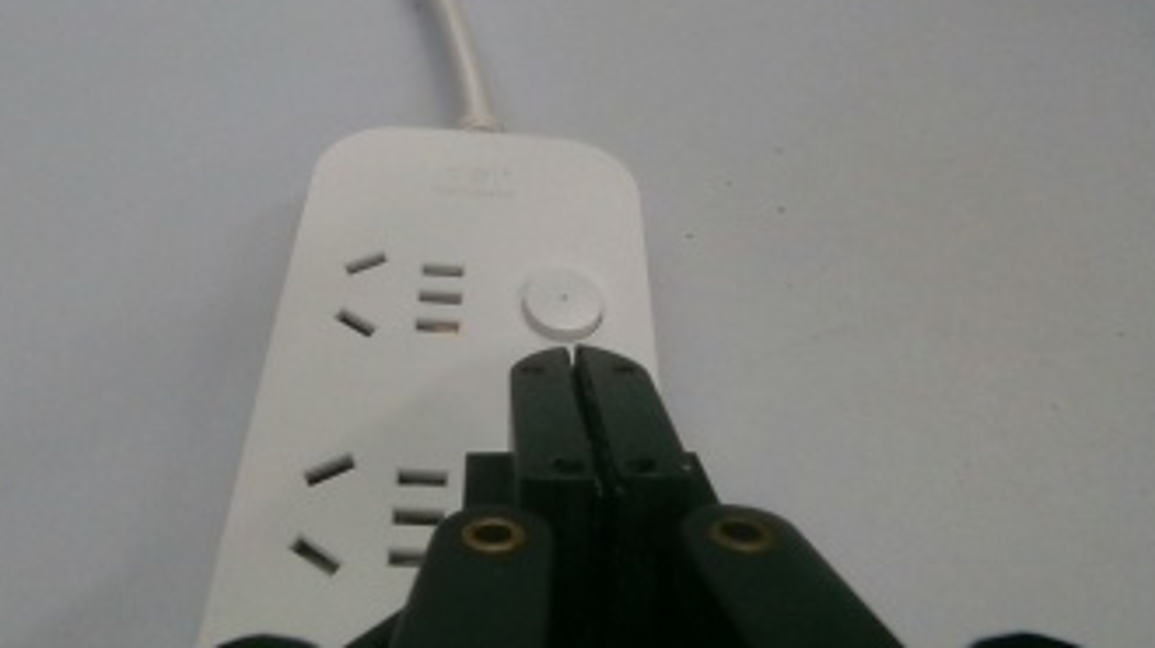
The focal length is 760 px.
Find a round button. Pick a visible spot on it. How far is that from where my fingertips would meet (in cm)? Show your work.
Where the fingertips would meet: pixel (558, 418), depth: about 11.4 cm
Round button: pixel (561, 299), depth: about 13.8 cm
Ahead = object depth - fingertip depth = 13.8 - 11.4 = 2.4 cm
Right of the fingertips: about 0.3 cm
Down from the fingertips: about -2.0 cm
Total distance = sqrt(ahead^2 + right^2 + down^2) = sqrt(2.4^2 + 0.3^2 + (-2.0)^2) = 3.1 cm
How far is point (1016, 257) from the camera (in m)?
0.196
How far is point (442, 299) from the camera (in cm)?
13.8
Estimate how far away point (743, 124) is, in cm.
21.8
